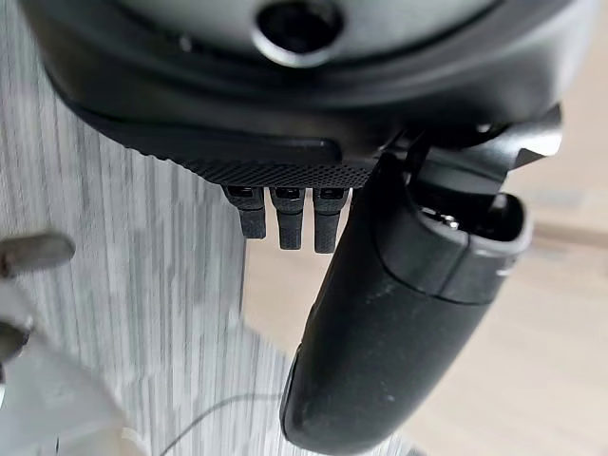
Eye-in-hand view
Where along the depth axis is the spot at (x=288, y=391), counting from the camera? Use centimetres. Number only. 10.3
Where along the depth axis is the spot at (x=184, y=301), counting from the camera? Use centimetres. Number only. 72.2
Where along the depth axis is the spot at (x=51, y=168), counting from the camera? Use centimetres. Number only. 48.5
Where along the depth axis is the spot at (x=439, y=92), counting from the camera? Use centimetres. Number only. 4.3
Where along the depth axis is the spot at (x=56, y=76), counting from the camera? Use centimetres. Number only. 5.0
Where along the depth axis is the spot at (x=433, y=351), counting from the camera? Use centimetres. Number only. 6.7
